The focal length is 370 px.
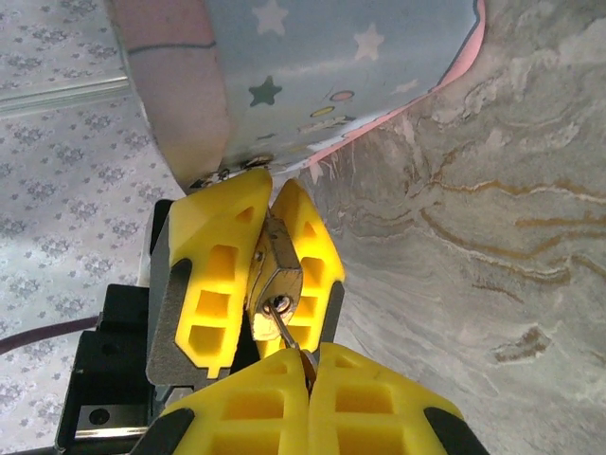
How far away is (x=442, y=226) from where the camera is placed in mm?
117

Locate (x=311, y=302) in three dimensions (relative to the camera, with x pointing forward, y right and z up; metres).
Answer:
(0.133, 0.003, -0.027)

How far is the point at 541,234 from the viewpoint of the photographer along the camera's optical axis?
8.3 centimetres

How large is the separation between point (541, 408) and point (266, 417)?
0.076 metres

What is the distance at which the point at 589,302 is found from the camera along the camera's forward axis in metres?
0.076

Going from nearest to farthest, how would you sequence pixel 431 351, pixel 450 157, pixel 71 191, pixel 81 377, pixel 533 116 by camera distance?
pixel 533 116 < pixel 450 157 < pixel 81 377 < pixel 431 351 < pixel 71 191

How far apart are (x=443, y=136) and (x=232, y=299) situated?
0.259 feet

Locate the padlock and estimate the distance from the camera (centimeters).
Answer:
(277, 268), 10.2 centimeters

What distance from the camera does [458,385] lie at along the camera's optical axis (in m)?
0.134

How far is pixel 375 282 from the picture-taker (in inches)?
7.19

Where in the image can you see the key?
[287,332]

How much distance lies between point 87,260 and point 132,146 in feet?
0.804

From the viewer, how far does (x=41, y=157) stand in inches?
28.41

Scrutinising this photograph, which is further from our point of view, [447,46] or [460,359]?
[460,359]

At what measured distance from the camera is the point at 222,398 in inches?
2.68

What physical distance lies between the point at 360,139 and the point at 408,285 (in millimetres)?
63

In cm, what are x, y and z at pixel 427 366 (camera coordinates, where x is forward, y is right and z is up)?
(15.4, 5.2, -5.8)

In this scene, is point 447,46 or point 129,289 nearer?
point 447,46

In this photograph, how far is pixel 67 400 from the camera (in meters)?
0.121
